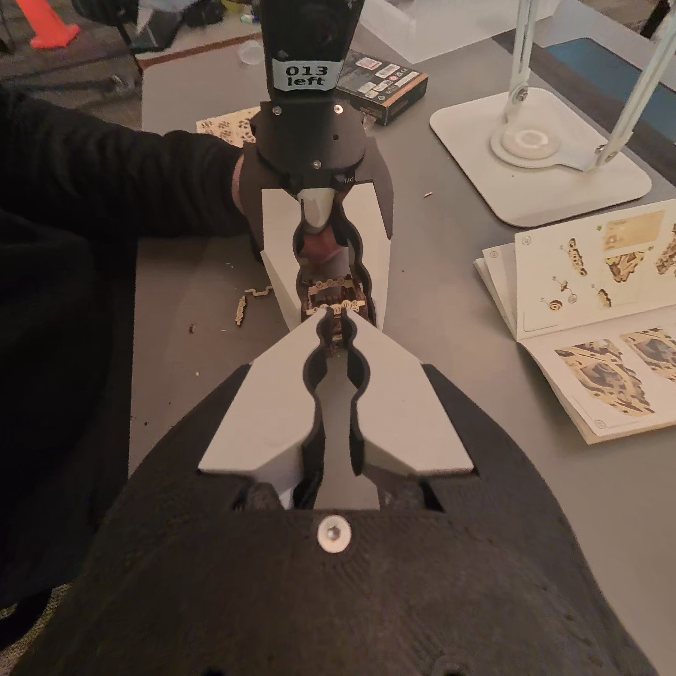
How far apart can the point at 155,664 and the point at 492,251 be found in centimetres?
30.1

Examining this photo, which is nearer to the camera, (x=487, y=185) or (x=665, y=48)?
(x=665, y=48)

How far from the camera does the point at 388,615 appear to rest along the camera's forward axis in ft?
0.134

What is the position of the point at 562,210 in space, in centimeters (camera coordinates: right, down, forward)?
(23.1, -13.1, 29.1)

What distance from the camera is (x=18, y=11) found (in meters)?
2.589

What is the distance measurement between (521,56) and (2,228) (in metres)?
0.514

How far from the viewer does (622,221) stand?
0.697ft

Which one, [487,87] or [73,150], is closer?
[73,150]

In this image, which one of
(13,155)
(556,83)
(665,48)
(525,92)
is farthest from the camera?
(556,83)

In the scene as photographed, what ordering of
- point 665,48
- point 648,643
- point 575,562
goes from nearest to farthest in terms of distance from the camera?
point 575,562 → point 648,643 → point 665,48

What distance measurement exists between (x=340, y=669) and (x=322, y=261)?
25.5 centimetres

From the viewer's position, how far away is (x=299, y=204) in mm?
182

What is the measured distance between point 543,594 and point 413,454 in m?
0.030

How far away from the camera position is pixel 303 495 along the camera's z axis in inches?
8.06

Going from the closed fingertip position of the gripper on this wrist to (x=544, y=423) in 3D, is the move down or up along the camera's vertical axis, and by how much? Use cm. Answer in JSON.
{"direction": "down", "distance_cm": 7.9}

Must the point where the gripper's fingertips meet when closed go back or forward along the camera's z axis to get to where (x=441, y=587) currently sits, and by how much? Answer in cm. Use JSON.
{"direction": "back", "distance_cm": 10.9}

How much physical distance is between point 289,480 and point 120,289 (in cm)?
33.6

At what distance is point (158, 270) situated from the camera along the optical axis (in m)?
0.309

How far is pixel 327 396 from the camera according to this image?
0.772 feet

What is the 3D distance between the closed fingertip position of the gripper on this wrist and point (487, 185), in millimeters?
280

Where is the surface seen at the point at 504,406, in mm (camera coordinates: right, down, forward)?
(129, 53, 220)

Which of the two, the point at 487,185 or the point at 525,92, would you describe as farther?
the point at 525,92

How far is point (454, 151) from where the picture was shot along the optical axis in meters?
0.345

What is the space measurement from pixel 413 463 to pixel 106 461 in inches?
11.57

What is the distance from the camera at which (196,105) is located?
1.474ft

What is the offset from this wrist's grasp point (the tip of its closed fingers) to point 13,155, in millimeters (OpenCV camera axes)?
(-286, -146, 97)

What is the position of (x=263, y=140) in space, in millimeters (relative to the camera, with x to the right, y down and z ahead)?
(-47, -125, 179)
